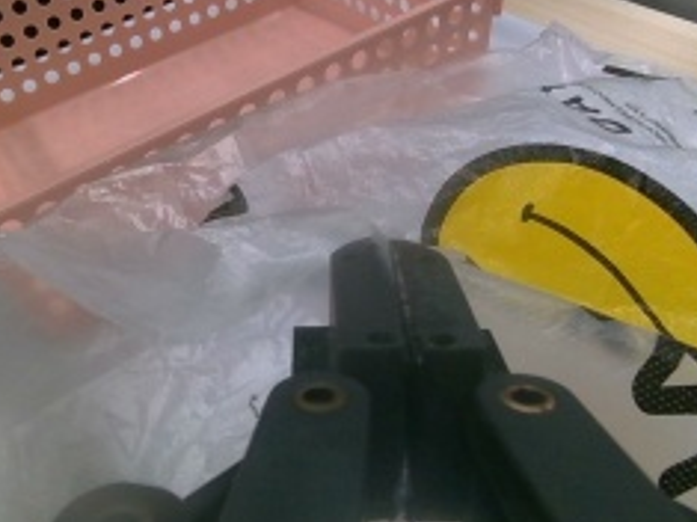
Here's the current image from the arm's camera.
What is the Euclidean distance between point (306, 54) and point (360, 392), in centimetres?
39.7cm
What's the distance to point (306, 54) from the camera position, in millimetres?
436mm
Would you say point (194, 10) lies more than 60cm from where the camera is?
no
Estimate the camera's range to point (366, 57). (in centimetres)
29.5cm
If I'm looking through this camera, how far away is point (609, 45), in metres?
0.434m
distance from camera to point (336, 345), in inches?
3.1in
